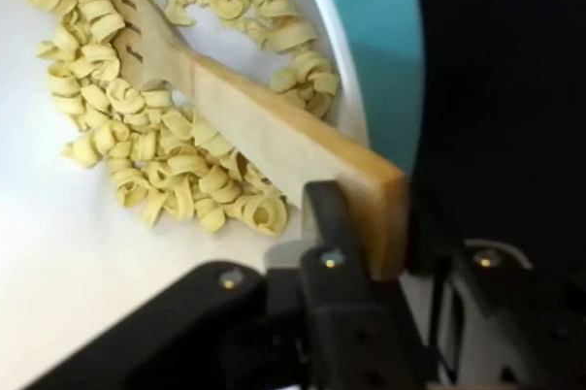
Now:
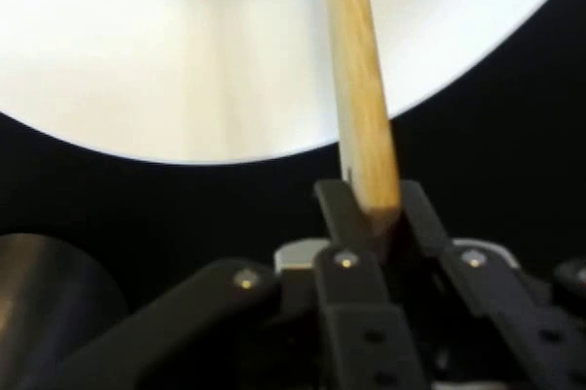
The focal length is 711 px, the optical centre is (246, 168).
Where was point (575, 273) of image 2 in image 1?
on the gripper
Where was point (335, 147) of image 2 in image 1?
hidden
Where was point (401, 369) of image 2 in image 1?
on the gripper
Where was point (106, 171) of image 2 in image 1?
hidden
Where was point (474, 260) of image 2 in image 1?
on the gripper
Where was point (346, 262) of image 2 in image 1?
on the gripper
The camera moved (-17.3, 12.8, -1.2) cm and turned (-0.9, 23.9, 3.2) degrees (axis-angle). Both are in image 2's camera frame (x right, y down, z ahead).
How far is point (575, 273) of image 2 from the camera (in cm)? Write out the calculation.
Match in image 1: it moves with the camera, so can't triangulate
Depth by eye ≈ 12.3 cm
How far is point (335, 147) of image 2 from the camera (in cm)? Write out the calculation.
Match in image 1: hidden, so can't triangulate
Depth by eye ≈ 42.1 cm
